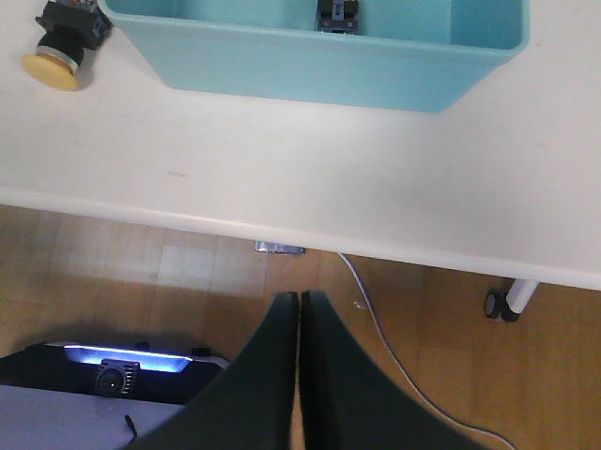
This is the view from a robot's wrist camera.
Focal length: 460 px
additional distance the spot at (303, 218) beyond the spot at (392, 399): 265 mm
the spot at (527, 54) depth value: 365 mm
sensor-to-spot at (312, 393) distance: 85 mm
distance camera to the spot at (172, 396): 834 mm
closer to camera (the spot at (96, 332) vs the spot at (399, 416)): The spot at (399, 416)
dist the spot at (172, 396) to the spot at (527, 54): 766 mm
